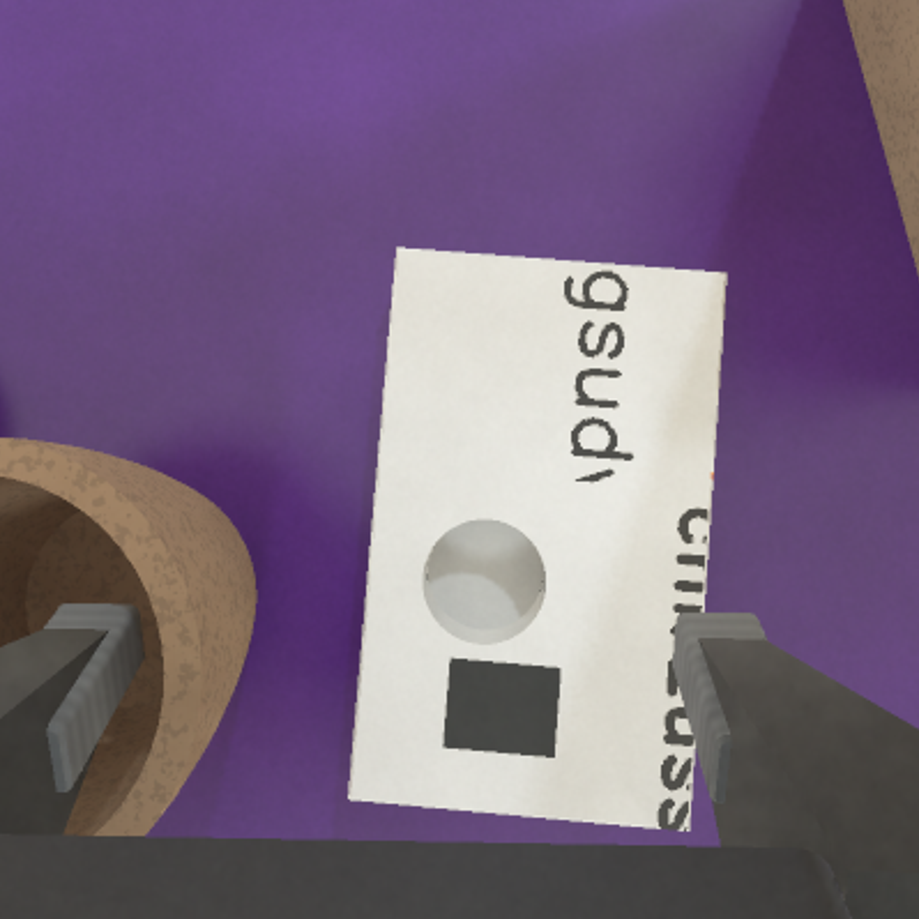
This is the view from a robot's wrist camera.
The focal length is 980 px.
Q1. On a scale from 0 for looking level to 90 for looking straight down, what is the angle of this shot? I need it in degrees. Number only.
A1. 87

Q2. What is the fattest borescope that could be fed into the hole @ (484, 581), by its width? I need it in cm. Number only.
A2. 1.9

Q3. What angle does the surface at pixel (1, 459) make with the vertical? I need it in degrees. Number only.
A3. 90

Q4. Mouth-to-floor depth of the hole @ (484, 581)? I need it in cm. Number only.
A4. 1.1

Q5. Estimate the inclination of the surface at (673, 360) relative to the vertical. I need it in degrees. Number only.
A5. 90

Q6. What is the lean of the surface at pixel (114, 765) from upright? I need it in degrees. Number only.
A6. 8

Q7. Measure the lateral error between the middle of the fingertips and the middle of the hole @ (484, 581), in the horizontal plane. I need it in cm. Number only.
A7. 0.9

